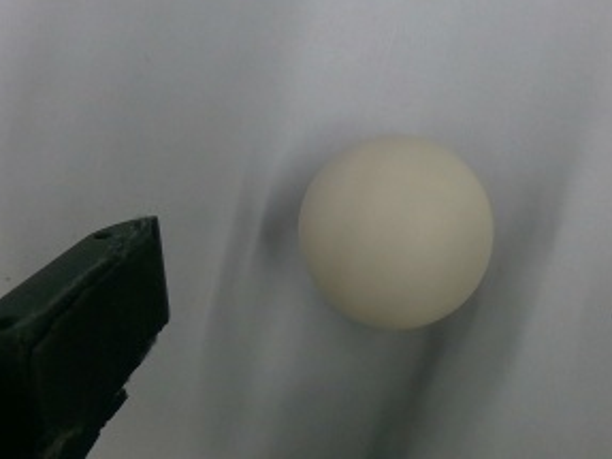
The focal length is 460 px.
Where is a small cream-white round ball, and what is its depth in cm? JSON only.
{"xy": [395, 233], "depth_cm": 7.8}
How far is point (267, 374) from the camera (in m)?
0.120
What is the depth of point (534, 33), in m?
0.110
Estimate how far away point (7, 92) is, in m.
0.115
